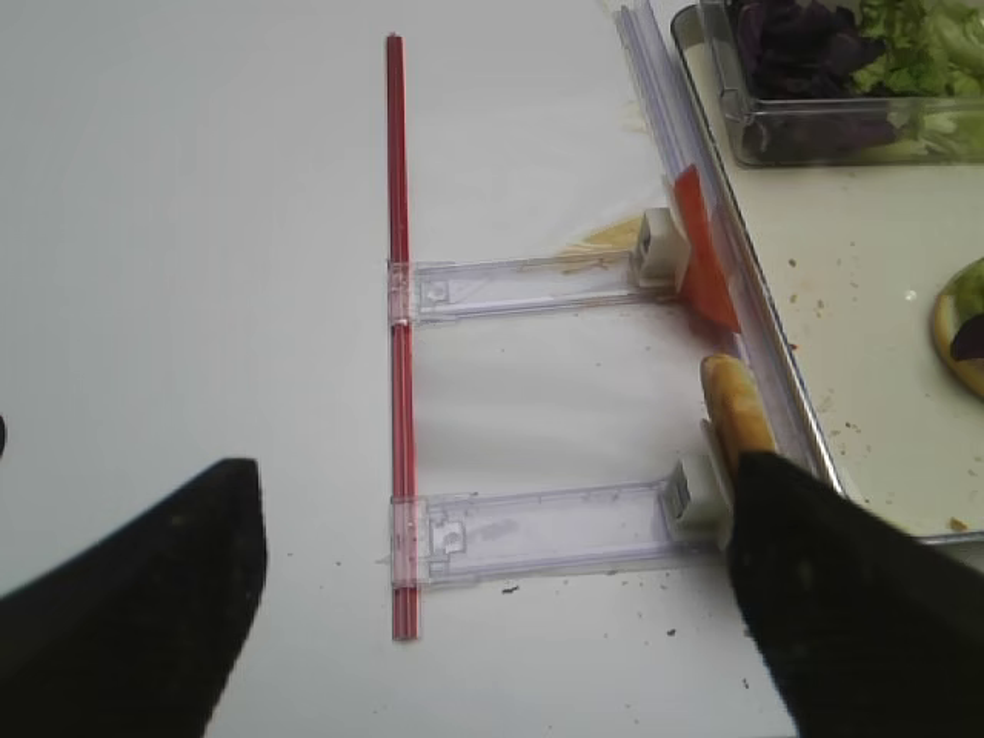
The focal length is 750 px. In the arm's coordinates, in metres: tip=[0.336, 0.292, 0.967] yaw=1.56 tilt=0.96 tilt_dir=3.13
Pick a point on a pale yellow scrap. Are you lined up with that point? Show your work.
Pale yellow scrap: at (603, 234)
Where the gripper would land if lowered straight down: (490, 705)
Gap right in the image ≈ 0.065 m
Gap up in the image ≈ 0.239 m
Image right, in the arm's axes = (cos(yaw), sin(yaw)) = (cos(1.56), sin(1.56)) = (0.011, 1.000)
Image up, in the arm's axes = (-sin(yaw), cos(yaw)) = (-1.000, 0.011)
Move = gap right · image right + gap up · image up = 0.065 · (0.011, 1.000) + 0.239 · (-1.000, 0.011) = (-0.238, 0.068) m
New position = tip + move = (0.336, 0.292) + (-0.238, 0.068) = (0.098, 0.360) m
Length of the move = √((-0.238)² + 0.068²) = 0.248 m
Lined up (within 0.02 m)? 0.248 ≥ 0.02, so no
